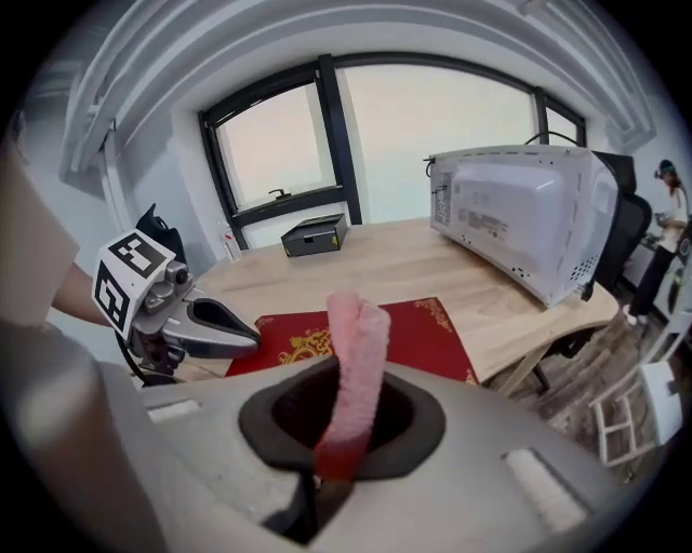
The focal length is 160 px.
<question>What is the Euclidean distance between the surface at (203, 326) and the book @ (428, 332)? Use inches. Reply in plain English.</question>
<answer>About 9.5in.</answer>
<question>Which sits closer to the camera, the surface at (307, 194) or the book @ (428, 332), in this frame? Reply in plain English.</question>
<answer>The book @ (428, 332), by the look of it.</answer>
<question>which is deeper the surface at (442, 280) or the surface at (252, 345)
Reply in plain English.</question>
<answer>the surface at (442, 280)</answer>
<question>farther from camera: the surface at (223, 333) than the surface at (447, 389)? (Y/N)</question>
<answer>Y.</answer>
<question>please estimate depth for the surface at (390, 278)
Use inches. Reply in plain English.</question>
<answer>Somewhere near 13.8in.</answer>
<question>Range to the surface at (203, 326)? Use inches. Reply in plain English.</question>
<answer>Its depth is about 5.2in.</answer>
<question>What distance is there between the surface at (442, 280) and the surface at (307, 194)? Use inches. Reply in plain English.</question>
<answer>Estimated: 38.8in.</answer>
